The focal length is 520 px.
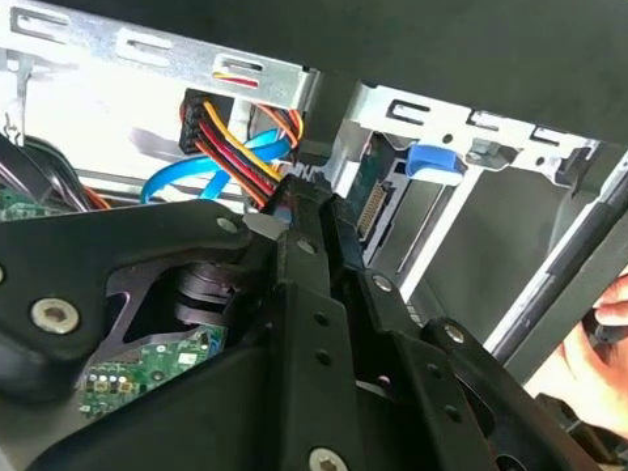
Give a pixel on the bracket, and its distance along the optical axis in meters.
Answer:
[432, 160], 0.164 meters

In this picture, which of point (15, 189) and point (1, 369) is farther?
point (15, 189)

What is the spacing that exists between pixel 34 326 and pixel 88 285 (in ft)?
0.04

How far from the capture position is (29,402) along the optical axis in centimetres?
6.4

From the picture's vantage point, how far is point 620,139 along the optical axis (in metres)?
0.16

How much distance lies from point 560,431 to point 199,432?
0.07 m

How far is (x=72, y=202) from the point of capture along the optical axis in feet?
0.77

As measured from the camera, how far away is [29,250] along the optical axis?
0.07 m

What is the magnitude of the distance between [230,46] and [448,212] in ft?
0.33

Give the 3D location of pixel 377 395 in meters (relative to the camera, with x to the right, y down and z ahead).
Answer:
(0.011, 0.028, 0.090)

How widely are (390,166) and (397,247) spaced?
0.114ft

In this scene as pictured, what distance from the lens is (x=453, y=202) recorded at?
18.2cm

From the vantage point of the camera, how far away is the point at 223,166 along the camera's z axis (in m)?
0.16

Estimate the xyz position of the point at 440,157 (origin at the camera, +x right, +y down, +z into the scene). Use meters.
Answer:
(0.039, -0.024, 0.165)

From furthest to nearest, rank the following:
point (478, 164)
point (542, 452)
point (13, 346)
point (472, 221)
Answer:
1. point (472, 221)
2. point (478, 164)
3. point (542, 452)
4. point (13, 346)

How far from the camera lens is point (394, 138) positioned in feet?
0.53

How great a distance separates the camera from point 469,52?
0.426 feet

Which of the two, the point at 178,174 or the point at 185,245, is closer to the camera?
the point at 185,245
